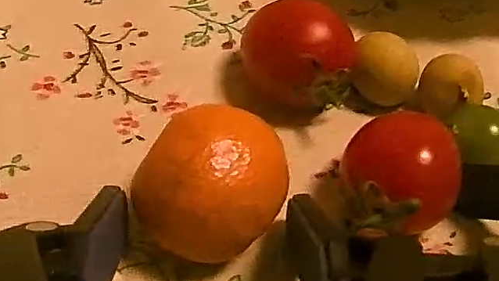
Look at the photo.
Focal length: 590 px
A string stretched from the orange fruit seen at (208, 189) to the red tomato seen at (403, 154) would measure 6cm.
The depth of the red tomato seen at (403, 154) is 16cm.
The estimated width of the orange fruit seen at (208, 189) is 4cm.
